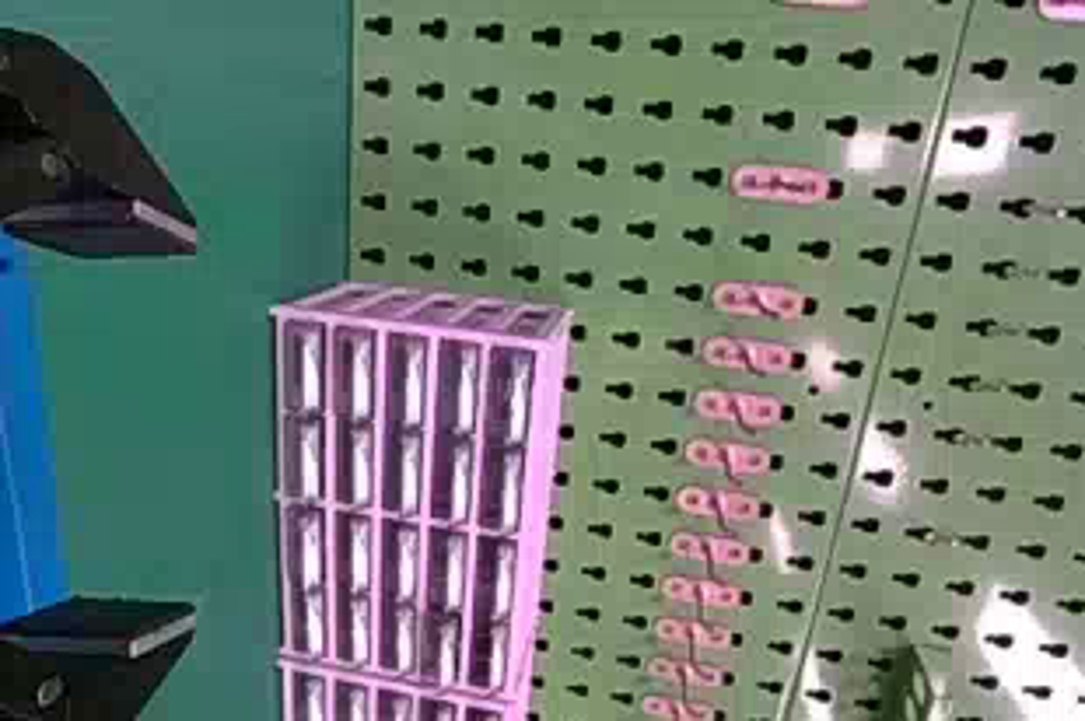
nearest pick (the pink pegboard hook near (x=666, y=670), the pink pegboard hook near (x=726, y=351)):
pink pegboard hook near (x=726, y=351)
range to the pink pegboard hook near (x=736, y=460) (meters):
0.72
